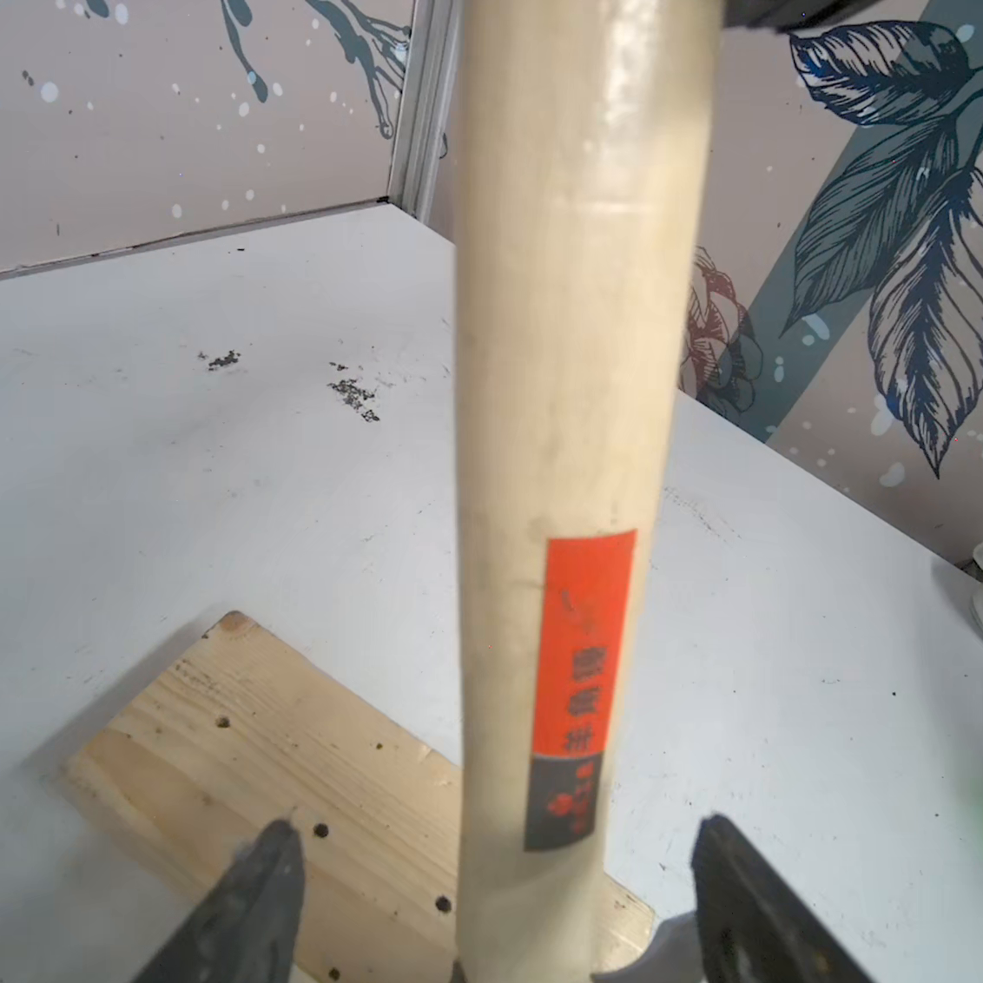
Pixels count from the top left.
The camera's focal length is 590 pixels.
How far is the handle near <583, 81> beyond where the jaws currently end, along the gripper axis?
about 13 millimeters
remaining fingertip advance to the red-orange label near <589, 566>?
about 10 millimeters
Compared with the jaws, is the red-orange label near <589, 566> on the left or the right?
right
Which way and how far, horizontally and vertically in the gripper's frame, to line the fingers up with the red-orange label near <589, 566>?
14 millimeters to the right and 43 millimeters up
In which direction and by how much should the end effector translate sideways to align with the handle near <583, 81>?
9 millimeters to the right
